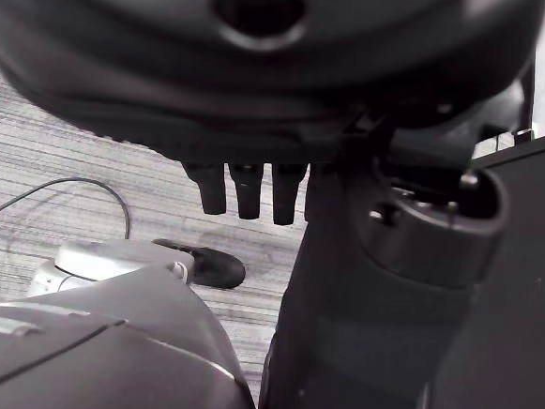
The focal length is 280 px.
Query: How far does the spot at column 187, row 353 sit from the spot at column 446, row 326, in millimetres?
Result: Approximately 87 mm
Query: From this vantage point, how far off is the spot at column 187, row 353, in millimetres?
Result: Approximately 103 mm
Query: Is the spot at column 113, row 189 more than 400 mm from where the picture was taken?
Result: Yes
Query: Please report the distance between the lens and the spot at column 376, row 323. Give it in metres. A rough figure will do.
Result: Approximately 0.06 m
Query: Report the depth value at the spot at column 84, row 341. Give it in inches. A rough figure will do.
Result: Approximately 4 in
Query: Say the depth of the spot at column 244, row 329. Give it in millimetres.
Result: Approximately 571 mm
